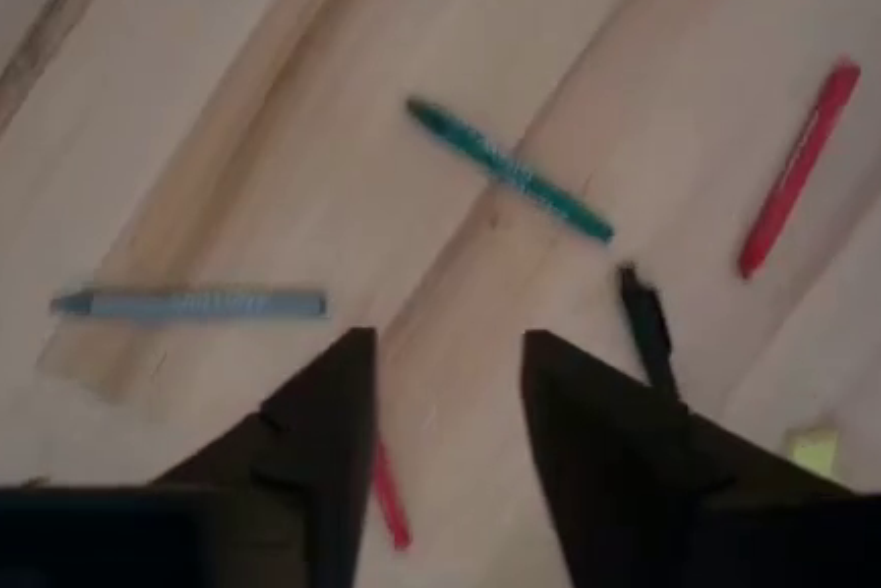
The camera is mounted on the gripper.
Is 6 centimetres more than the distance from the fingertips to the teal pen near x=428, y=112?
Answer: No.
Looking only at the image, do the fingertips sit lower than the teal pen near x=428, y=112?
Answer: Yes.
